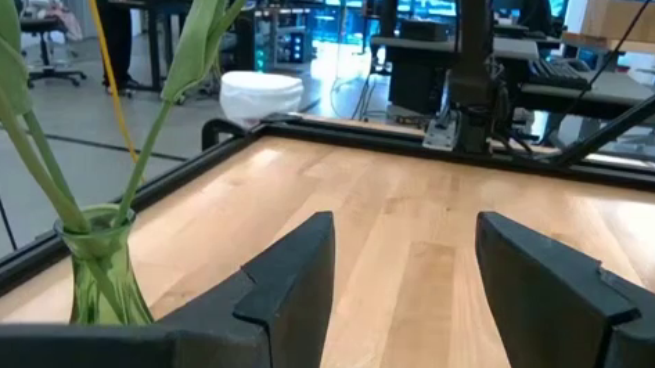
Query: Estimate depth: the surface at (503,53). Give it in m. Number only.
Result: 1.18
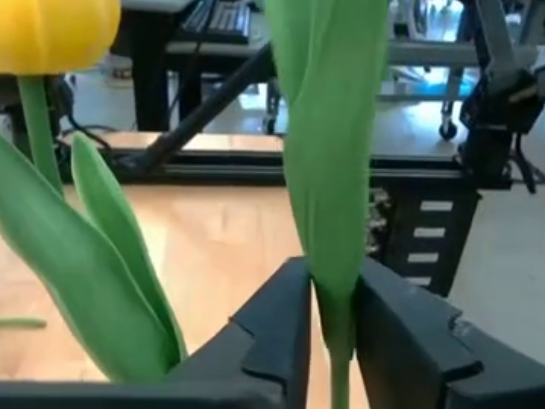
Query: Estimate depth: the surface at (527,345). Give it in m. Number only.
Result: 1.75
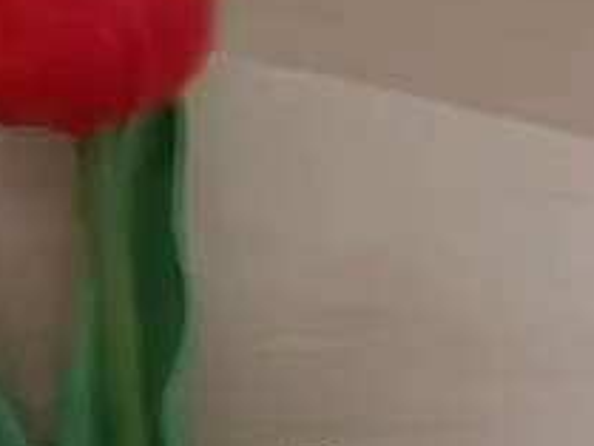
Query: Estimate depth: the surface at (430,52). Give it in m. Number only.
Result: 0.12
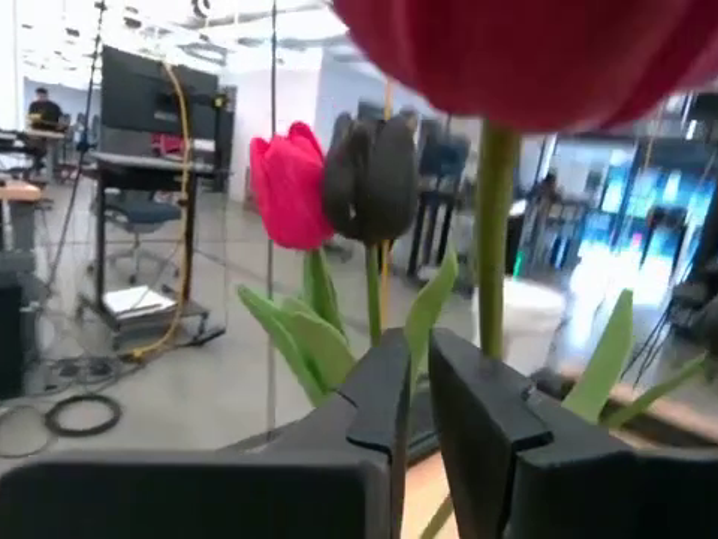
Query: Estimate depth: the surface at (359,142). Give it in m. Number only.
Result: 0.17
